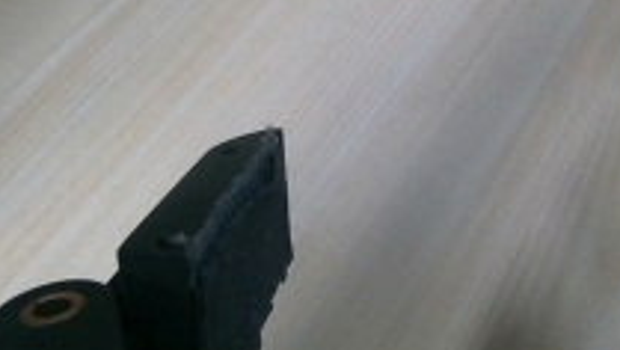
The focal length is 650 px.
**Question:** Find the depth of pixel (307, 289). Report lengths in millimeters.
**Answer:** 150 mm.

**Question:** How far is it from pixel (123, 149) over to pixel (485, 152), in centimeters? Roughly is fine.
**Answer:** 9 cm.

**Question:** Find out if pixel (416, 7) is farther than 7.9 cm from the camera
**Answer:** Yes.

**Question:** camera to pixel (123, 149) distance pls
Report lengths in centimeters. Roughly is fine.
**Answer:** 18 cm.

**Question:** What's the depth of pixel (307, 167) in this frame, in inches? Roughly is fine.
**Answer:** 6 in.

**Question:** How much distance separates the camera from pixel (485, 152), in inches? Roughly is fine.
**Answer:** 6 in.

